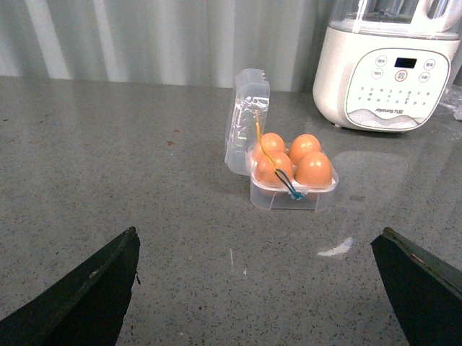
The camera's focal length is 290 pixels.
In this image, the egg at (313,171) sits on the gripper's right.
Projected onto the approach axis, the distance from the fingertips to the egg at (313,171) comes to eight inches.
